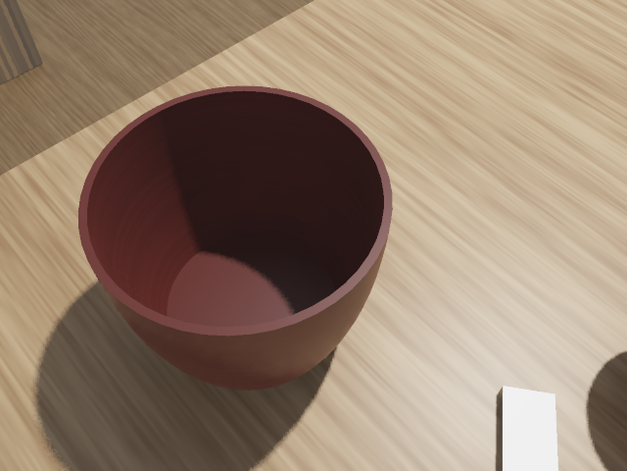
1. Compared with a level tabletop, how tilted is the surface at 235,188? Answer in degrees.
78 deg.
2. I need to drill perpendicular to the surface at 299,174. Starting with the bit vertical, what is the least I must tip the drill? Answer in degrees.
81 deg.
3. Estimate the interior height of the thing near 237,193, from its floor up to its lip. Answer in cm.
8.2 centimetres.
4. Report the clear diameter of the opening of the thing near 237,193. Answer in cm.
10.6 centimetres.
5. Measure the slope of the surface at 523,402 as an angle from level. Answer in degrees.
0 deg.
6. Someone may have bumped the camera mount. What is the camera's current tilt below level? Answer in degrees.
56 deg.
